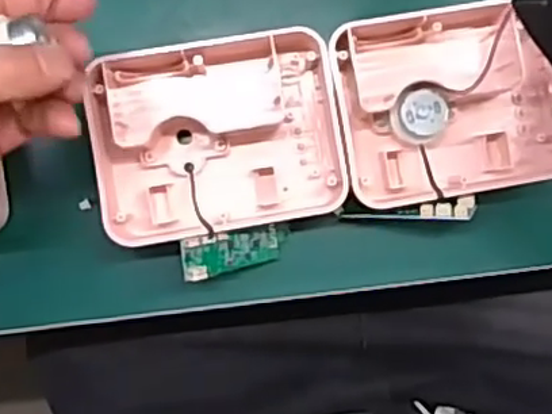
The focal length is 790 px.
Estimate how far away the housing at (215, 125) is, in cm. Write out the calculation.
Opposite edges: (92, 158), (339, 118)
Actual size ≈ 13.5 cm
Size in the image = √((339 - 92)² + (158 - 118)²) = 250 px
Distance = focal length · actual size / size in the image = 790 · 13.5 / 250 = 42.7 cm
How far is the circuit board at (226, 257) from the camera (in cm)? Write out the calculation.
Opposite edges: (180, 257), (284, 238)
Actual size ≈ 5.7 cm
Size in the image = √((284 - 180)² + (257 - 238)²) = 106 px
Distance = focal length · actual size / size in the image = 790 · 5.7 / 106 = 42.5 cm
